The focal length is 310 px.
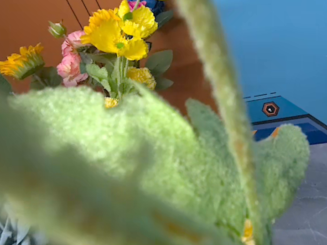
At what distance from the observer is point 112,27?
1.504ft

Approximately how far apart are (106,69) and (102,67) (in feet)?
0.070

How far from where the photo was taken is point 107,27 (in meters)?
0.454

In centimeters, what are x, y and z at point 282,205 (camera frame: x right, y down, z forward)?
(4.3, 2.9, 10.7)

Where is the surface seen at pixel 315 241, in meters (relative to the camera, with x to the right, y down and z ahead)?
(0.288, 0.219, 0.547)

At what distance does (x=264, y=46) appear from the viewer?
2.268 feet

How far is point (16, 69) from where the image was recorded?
2.297 feet

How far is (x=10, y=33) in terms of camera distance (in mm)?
953

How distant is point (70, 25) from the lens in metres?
0.866

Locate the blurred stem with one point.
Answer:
(204, 26)

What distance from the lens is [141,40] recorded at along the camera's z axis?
45.0 cm

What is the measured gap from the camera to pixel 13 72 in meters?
0.701

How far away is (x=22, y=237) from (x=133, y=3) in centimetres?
29.9
